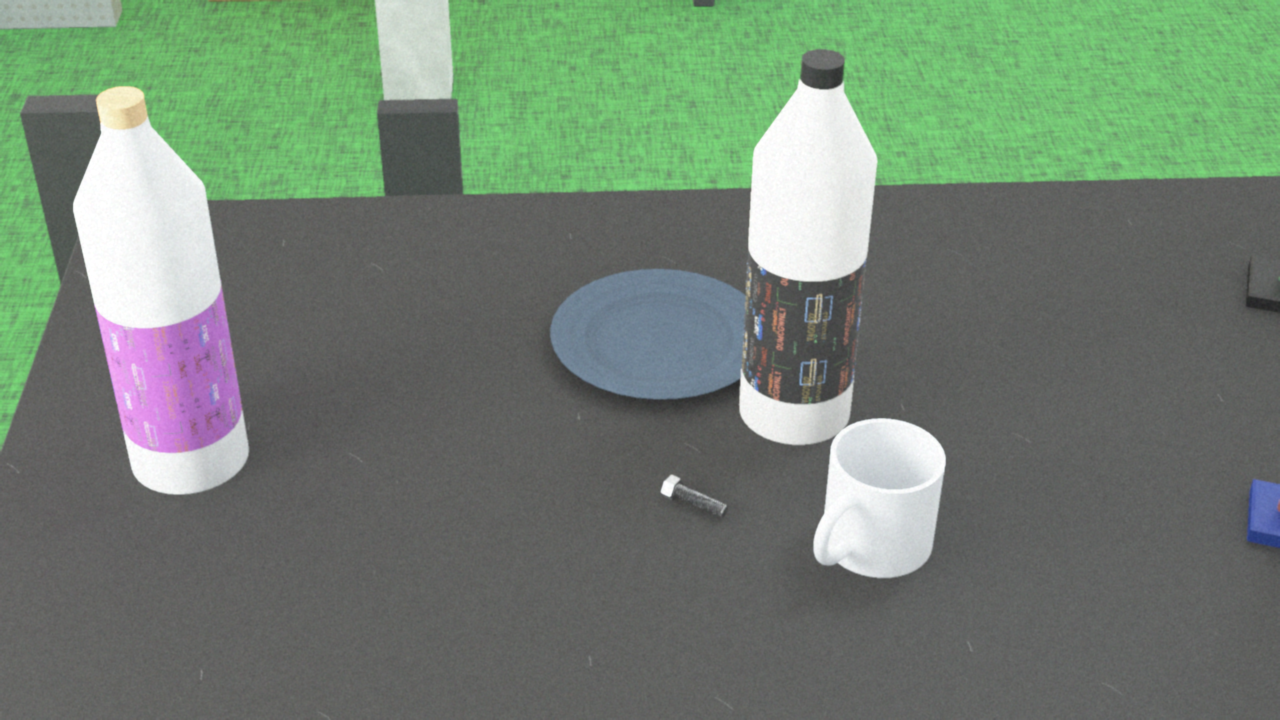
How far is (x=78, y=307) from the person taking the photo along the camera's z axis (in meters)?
1.484

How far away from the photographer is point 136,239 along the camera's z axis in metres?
1.158

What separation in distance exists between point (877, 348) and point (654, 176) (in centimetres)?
178.5

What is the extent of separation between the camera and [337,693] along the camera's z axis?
1143 millimetres

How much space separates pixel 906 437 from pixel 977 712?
21.0 centimetres

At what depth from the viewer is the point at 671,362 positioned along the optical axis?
1423 millimetres

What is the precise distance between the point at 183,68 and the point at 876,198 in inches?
88.26

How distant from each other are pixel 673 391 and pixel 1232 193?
24.70 inches

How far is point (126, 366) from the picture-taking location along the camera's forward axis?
1.229 meters

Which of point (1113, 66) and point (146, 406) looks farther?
point (1113, 66)

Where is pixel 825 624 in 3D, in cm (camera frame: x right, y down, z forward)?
(12.8, 18.3, 119.6)

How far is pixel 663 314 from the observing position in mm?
1476

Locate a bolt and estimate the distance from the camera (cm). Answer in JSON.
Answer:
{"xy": [691, 496], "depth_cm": 128.3}

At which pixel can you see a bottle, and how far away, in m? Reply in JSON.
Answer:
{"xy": [806, 260], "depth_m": 1.243}

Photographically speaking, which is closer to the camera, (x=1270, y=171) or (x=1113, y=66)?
(x=1270, y=171)

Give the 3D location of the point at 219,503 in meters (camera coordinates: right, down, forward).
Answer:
(-0.313, 0.107, 1.289)

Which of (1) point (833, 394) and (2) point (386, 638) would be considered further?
(1) point (833, 394)

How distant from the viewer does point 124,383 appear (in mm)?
1242

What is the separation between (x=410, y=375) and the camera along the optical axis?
1.413 metres
